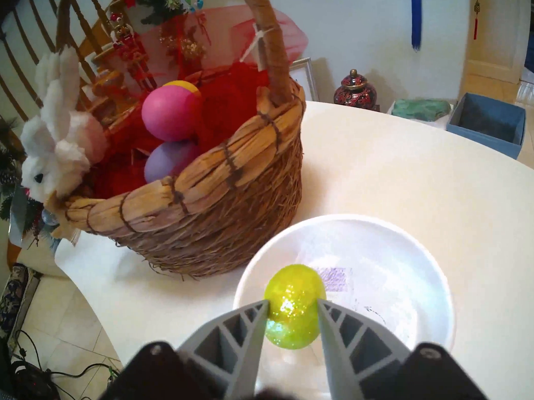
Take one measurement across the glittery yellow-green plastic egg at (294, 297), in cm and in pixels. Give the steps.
Real size ≈ 4.4 cm
Edge pixels: (285, 348), (300, 264)
Size in the image = √((300 - 285)² + (348 - 264)²) = 85 px
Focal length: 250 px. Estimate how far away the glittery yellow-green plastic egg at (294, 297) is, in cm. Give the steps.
Distance = focal length · real size / size in the image = 250 · 4.4 / 85 = 12.9 cm
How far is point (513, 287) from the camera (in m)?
0.18
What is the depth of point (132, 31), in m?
0.77
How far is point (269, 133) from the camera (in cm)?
16.4
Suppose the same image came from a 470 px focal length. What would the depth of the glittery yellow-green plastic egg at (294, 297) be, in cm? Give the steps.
Distance = focal length · real size / size in the image = 470 · 4.4 / 85 = 24.3 cm
